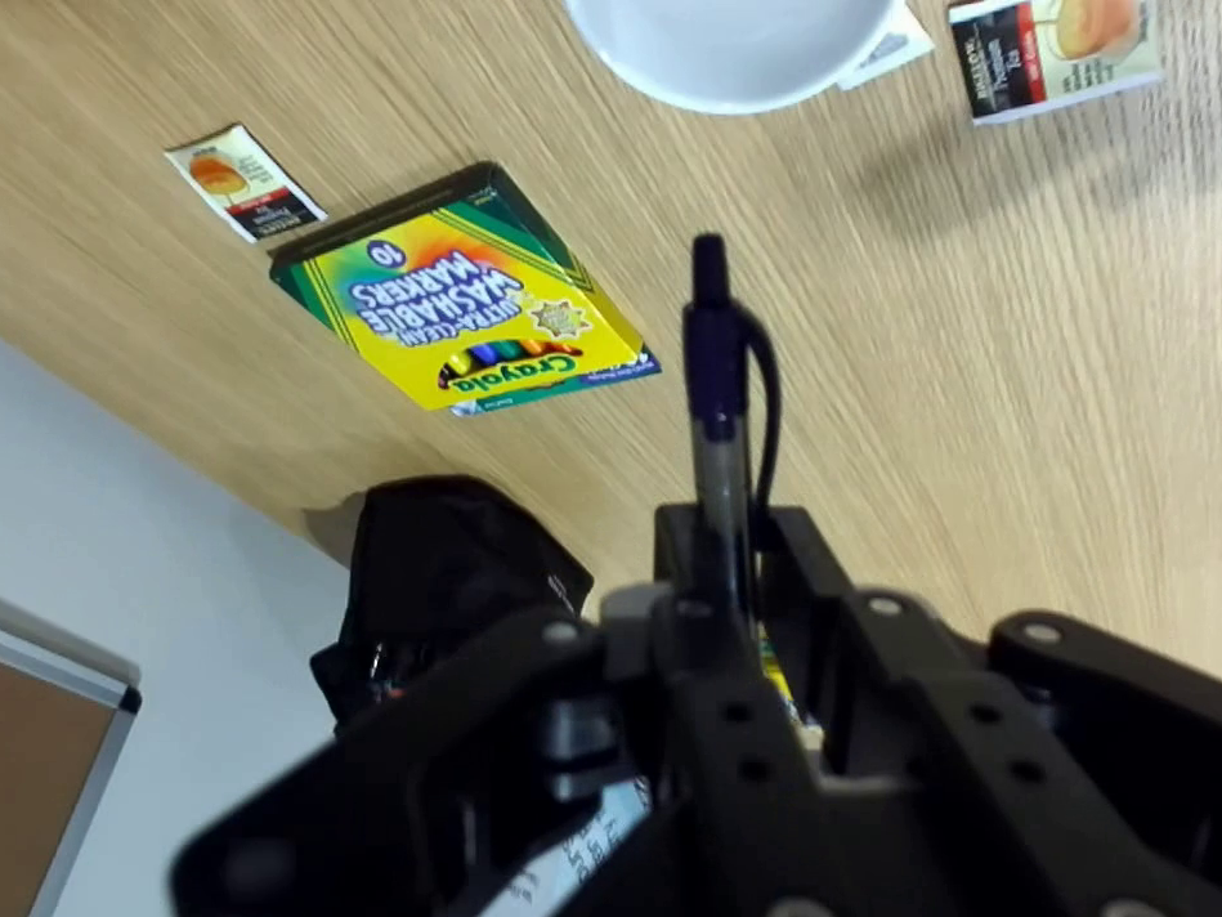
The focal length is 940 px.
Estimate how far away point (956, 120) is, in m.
0.380
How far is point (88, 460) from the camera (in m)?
0.730
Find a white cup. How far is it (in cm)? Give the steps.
Location: (720, 56)
Endpoints: (599, 57), (865, 57)
Apparent span = 865 - 599 = 266 px
Real span ≈ 7.6 cm
Distance = focal length * real span / apparent span = 940 * 7.6 / 266 = 26.9 cm
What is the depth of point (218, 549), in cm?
82.6
